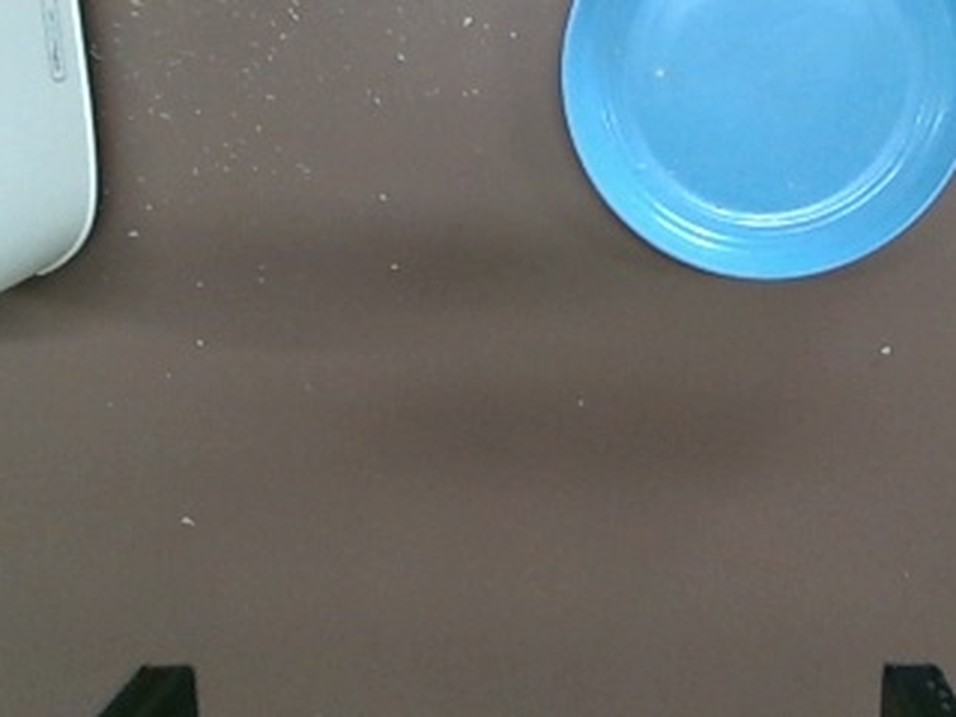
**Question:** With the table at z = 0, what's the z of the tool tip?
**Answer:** 42.5 cm.

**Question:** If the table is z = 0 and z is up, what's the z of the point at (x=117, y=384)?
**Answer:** 0.0 cm.

